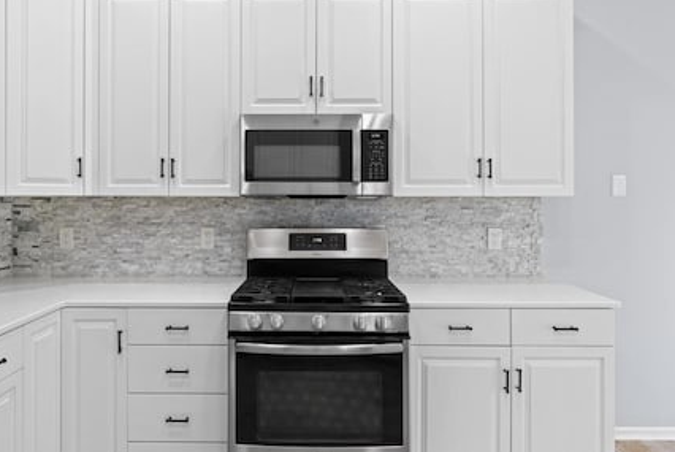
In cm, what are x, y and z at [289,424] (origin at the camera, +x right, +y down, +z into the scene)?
(-20, 80, 278)

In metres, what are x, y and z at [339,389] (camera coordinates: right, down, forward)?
(0.01, 0.66, 2.78)

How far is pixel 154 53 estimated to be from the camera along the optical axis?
3227mm

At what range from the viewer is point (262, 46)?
324 cm

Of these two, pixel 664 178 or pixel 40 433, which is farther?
pixel 664 178

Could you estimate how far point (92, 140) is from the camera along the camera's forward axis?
3210 millimetres

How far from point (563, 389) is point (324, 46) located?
186cm

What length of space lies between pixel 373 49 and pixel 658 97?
1.58 meters

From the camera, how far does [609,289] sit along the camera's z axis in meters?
3.71

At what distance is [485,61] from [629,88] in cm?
94

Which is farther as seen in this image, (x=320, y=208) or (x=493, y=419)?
(x=320, y=208)

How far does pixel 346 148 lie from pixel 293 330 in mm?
912

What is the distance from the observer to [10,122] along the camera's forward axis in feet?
9.47

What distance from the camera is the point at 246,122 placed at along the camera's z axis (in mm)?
3170

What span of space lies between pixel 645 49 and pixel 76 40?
2.88 meters

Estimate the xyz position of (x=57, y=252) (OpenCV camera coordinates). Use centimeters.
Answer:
(-147, 14, 354)

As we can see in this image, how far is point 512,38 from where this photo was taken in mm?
3264

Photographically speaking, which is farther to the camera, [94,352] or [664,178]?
[664,178]

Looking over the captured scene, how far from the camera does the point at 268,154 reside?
10.4 feet

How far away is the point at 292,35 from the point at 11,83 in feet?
4.20

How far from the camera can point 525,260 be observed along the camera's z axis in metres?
3.66
